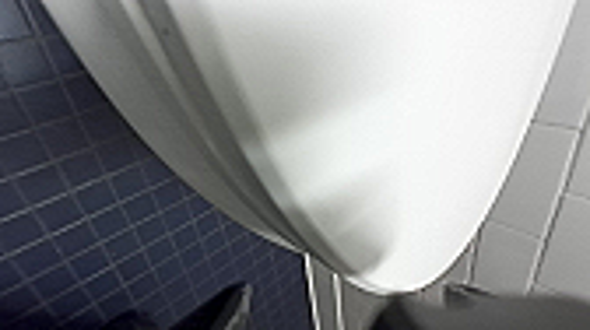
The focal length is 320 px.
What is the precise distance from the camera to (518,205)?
433 mm

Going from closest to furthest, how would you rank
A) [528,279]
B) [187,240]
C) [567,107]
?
[567,107] < [528,279] < [187,240]

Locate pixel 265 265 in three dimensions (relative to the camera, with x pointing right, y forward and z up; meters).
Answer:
(-0.067, 0.831, -0.242)

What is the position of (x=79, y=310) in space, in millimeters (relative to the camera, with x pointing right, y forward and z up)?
(-362, 535, -236)

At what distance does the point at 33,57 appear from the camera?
41.2 cm

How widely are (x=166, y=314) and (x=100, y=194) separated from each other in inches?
12.01

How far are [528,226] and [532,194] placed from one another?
5.1 cm

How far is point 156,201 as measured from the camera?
0.578 m

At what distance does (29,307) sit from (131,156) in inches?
10.88

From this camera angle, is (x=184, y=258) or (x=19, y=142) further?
(x=184, y=258)

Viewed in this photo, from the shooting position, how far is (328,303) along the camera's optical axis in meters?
0.981

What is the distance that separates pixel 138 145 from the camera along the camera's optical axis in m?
0.530

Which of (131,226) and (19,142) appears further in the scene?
(131,226)

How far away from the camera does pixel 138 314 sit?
1.993 feet

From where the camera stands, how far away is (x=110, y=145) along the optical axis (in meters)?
0.501

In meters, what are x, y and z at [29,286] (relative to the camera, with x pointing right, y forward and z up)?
(-0.397, 0.476, -0.172)

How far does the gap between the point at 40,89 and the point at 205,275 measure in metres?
0.466

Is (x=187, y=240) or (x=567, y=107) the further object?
(x=187, y=240)

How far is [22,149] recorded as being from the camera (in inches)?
16.85

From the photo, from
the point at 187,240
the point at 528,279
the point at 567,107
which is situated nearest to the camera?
the point at 567,107

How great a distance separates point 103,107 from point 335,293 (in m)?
0.761

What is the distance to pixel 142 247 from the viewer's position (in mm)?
583

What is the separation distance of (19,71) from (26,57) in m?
0.020
